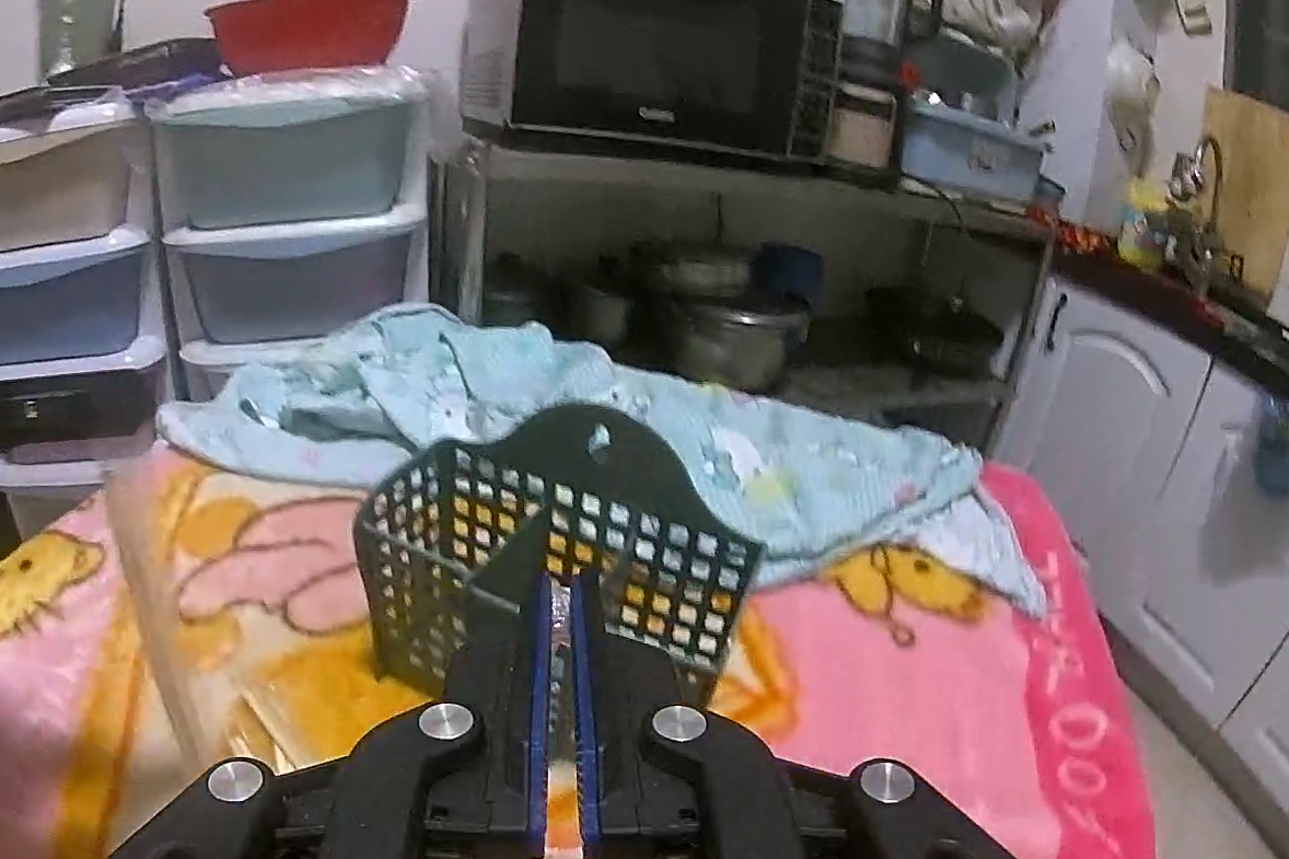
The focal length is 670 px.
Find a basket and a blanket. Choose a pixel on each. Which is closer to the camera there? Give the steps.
Basket: at (507, 487), depth ≈ 34.6 cm
Blanket: at (57, 734), depth ≈ 26.6 cm
Depths: 26.6 < 34.6
Closer to the camera: blanket
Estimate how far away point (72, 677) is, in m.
0.303
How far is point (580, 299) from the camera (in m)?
1.107
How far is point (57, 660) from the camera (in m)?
0.311
